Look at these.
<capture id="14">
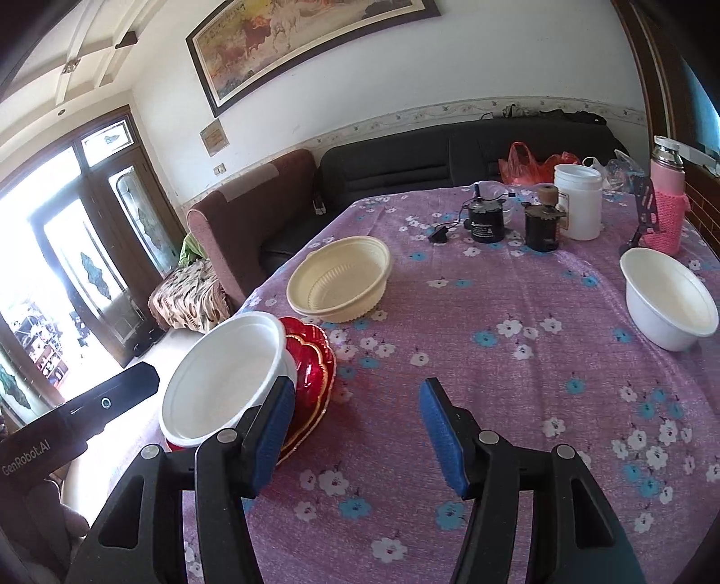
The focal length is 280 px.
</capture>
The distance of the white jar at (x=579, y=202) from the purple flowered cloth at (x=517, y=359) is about 0.276 m.
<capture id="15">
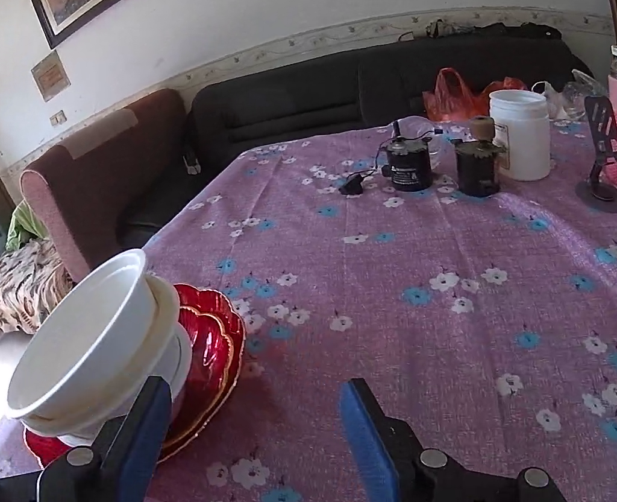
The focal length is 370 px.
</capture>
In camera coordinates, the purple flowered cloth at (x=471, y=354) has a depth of 0.246 m.
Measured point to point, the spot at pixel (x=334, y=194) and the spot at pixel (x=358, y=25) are 1.382 m apart.
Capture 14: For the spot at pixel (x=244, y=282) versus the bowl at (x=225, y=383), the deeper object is the spot at pixel (x=244, y=282).
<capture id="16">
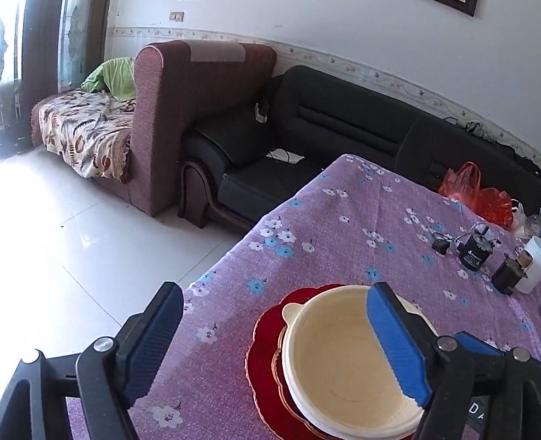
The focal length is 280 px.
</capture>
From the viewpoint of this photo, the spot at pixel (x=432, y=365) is 0.067 m away.
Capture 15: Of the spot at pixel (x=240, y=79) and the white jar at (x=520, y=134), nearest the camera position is the white jar at (x=520, y=134).
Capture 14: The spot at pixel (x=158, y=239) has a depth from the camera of 2.568 m.
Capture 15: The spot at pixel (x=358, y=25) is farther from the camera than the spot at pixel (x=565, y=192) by 1.096 m.
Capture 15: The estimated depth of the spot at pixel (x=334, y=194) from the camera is 0.522 m.
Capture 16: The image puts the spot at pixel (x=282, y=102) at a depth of 1.568 m.
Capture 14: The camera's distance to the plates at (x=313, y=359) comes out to 0.260 m.
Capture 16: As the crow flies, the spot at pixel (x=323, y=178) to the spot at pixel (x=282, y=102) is 1.127 m.
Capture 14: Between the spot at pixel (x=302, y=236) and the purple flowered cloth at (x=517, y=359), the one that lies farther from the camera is the spot at pixel (x=302, y=236).
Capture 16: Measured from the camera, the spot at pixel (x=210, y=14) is 1.764 m away.
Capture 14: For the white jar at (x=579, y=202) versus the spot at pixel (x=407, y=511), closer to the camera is the spot at pixel (x=407, y=511).
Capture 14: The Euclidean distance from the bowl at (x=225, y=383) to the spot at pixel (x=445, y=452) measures 0.255 m.
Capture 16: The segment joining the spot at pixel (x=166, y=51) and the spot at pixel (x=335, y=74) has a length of 1.112 m.
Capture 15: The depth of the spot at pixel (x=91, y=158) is 1.259 m.
